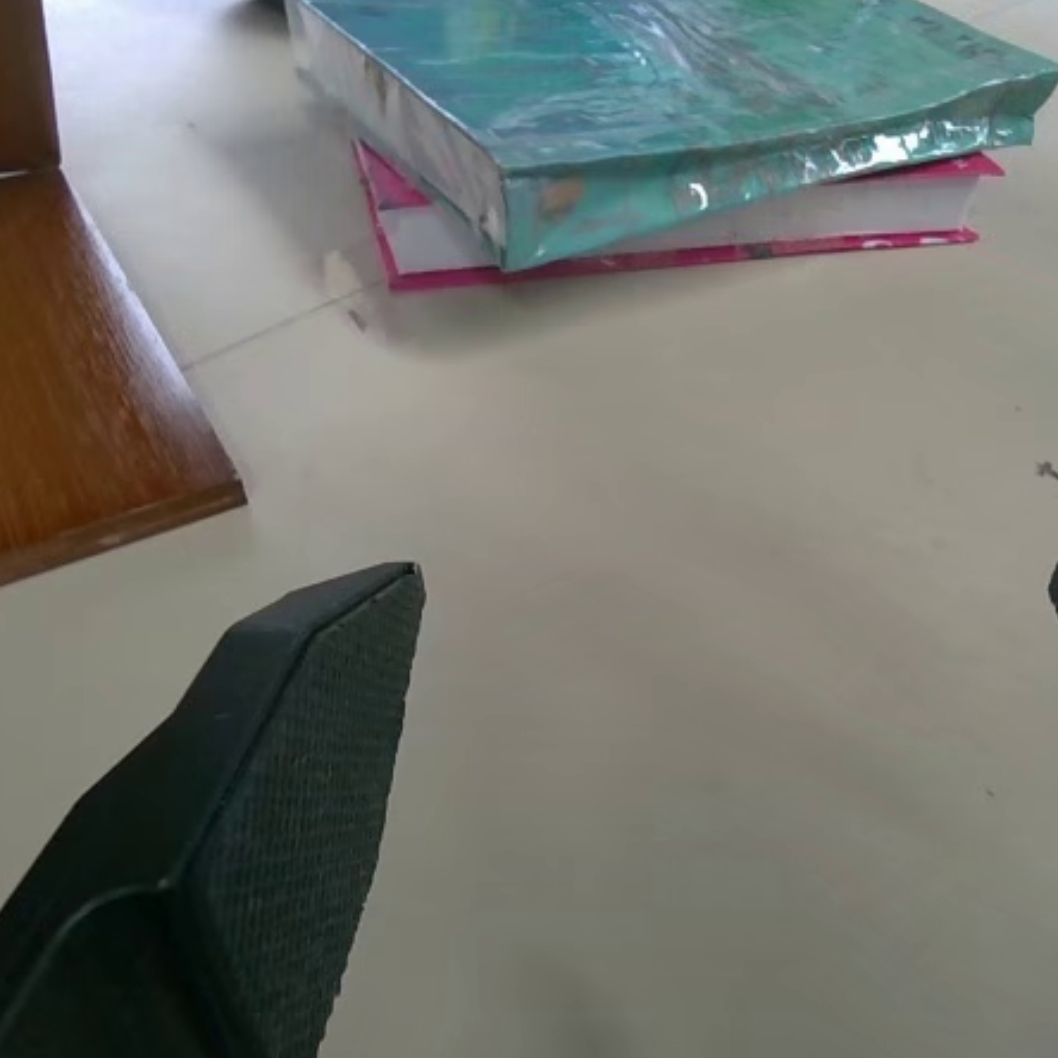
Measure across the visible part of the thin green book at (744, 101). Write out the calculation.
Real size ≈ 24.0 cm
Endpoints: (360, 128), (1056, 80)
Size in the image = sqrt((1056 - 360)^2 + (128 - 80)^2) = 698 px
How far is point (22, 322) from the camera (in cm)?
24.7
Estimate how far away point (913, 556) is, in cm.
22.4
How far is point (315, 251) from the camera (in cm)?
30.2
